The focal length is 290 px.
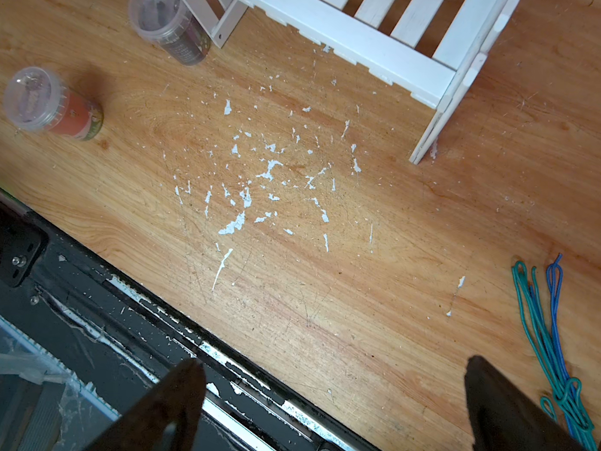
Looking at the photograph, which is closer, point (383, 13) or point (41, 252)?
point (383, 13)

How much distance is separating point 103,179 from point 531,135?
518mm

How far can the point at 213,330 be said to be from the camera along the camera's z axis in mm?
349

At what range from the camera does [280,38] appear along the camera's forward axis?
0.359 m

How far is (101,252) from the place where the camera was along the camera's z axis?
0.394 metres

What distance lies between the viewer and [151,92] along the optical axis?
1.304 feet

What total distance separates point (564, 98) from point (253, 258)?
383 millimetres

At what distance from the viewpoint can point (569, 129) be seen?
0.273 m

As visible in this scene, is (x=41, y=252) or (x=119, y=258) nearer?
(x=119, y=258)

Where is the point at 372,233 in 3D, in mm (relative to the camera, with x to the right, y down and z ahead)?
(82, 8, 315)

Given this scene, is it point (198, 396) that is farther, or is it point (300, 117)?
point (300, 117)

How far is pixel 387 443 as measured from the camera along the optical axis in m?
0.296

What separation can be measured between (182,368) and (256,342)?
0.257 metres

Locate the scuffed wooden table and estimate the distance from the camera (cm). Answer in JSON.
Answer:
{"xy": [553, 137], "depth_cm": 27.6}

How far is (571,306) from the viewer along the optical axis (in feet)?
0.862

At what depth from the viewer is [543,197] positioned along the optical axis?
27.5 cm

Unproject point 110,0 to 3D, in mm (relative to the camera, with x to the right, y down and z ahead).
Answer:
(-268, -300, 426)

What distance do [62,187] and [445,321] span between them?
0.501m
